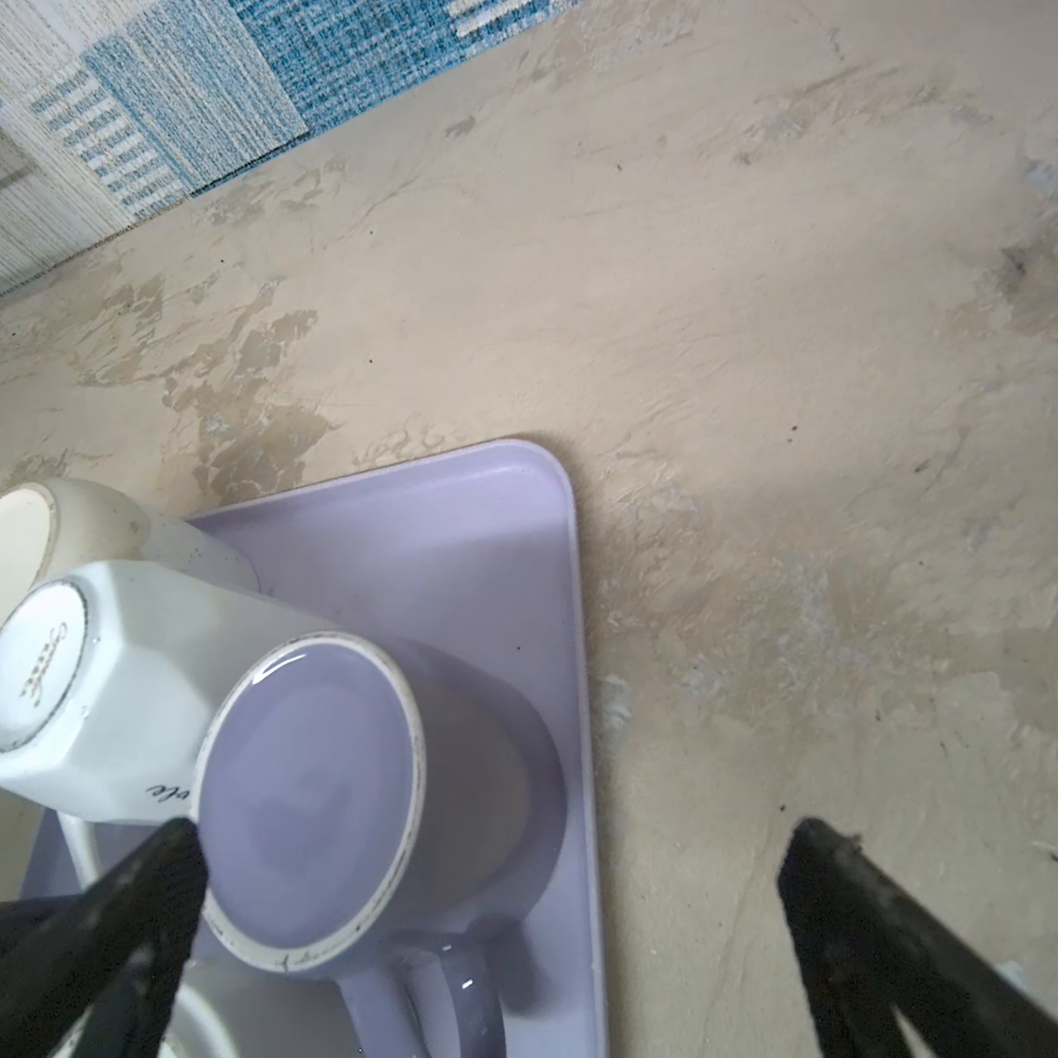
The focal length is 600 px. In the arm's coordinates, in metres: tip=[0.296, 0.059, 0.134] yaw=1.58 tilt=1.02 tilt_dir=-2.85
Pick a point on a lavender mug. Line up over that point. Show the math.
Lavender mug: at (377, 784)
Where the gripper would land: (640, 863)
Gap right in the image ≈ -0.043 m
Gap up in the image ≈ 0.015 m
Image right, in the arm's axes = (cos(yaw), sin(yaw)) = (cos(1.58), sin(1.58)) = (-0.009, 1.000)
Image up, in the arm's axes = (-sin(yaw), cos(yaw)) = (-1.000, -0.009)
Move = gap right × image right + gap up × image up = -0.043 × (-0.009, 1.000) + 0.015 × (-1.000, -0.009) = (-0.015, -0.043) m
Target = tip + move = (0.296, 0.059) + (-0.015, -0.043) = (0.281, 0.016) m
Length of the move = √((-0.015)² + (-0.043)²) = 0.046 m
Lined up before moving (within 0.02 m)? 0.046 ≥ 0.02, so no
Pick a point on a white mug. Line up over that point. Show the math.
White mug: at (60, 523)
Where the gripper would land: (640, 863)
Gap right in the image ≈ -0.187 m
Gap up in the image ≈ 0.107 m
Image right, in the arm's axes = (cos(yaw), sin(yaw)) = (cos(1.58), sin(1.58)) = (-0.009, 1.000)
Image up, in the arm's axes = (-sin(yaw), cos(yaw)) = (-1.000, -0.009)
Move = gap right × image right + gap up × image up = -0.187 × (-0.009, 1.000) + 0.107 × (-1.000, -0.009) = (-0.105, -0.188) m
Target = tip + move = (0.296, 0.059) + (-0.105, -0.188) = (0.191, -0.129) m
Length of the move = √((-0.105)² + (-0.188)²) = 0.215 m
Lined up before moving (within 0.02 m)? 0.215 ≥ 0.02, so no
